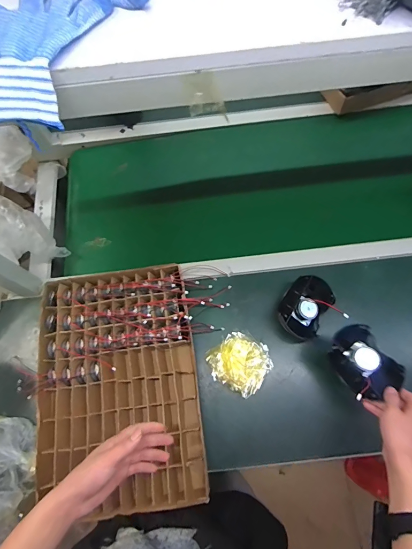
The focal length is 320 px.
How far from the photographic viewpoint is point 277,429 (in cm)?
66.9

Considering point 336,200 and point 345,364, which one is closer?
point 345,364

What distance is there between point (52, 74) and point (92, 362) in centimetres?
52.5

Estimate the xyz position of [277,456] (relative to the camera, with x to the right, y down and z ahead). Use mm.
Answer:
(145, 371, 657)

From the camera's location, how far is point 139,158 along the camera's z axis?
0.934 m

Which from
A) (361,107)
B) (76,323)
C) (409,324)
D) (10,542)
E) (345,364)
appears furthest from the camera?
(361,107)

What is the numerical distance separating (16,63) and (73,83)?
0.165ft

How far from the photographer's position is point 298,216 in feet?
3.141

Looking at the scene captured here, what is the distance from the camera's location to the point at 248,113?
92.3 cm

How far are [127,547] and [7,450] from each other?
0.397 metres

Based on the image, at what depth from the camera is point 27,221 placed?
75.7 cm

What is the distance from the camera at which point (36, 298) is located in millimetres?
779

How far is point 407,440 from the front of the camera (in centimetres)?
47.4

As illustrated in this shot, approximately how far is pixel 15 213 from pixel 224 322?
1.805 feet

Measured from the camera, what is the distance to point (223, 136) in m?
0.922

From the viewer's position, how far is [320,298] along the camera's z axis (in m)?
0.677

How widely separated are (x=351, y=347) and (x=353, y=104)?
662mm

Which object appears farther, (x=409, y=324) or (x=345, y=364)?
(x=409, y=324)

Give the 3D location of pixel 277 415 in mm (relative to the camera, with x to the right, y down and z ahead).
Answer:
(150, 295, 676)

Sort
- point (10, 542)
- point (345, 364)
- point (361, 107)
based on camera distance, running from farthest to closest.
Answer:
point (361, 107) > point (345, 364) > point (10, 542)

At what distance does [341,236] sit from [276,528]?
28.93 inches

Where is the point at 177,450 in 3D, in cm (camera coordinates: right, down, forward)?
(-5.6, 34.2, 62.7)

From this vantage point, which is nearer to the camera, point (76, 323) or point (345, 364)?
point (345, 364)
